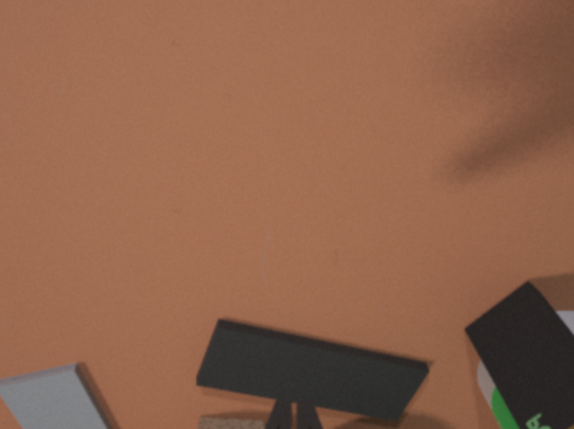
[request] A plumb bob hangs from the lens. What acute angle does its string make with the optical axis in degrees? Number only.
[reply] 30
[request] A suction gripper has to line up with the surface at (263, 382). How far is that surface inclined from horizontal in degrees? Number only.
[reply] 0
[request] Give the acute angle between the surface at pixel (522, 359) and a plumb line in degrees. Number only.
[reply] 0
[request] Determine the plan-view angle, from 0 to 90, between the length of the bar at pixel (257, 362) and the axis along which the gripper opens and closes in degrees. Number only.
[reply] 20
